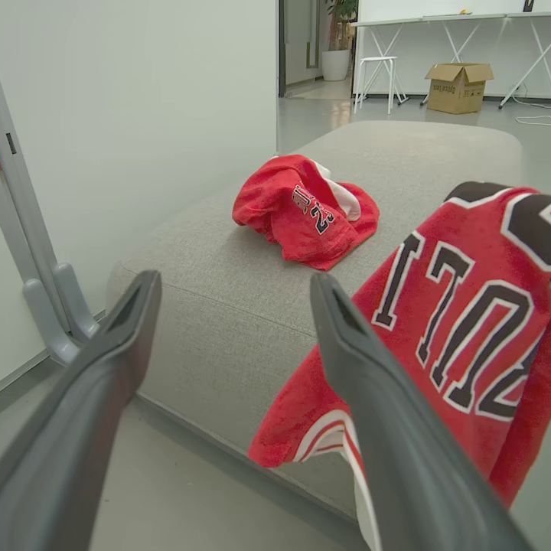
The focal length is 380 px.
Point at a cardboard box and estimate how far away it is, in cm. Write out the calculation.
Location: (460, 79)
Edge pixels: (459, 63), (459, 113)
Apparent size = 113 - 63 = 50 px
Real size ≈ 32.4 cm
Depth = focal length × real size / apparent size = 380 × 32.4 / 50 = 246.2 cm
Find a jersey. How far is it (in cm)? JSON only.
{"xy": [464, 301], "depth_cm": 16.7}
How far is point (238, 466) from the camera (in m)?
0.61
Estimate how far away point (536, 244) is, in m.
0.15
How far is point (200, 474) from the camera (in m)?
0.60
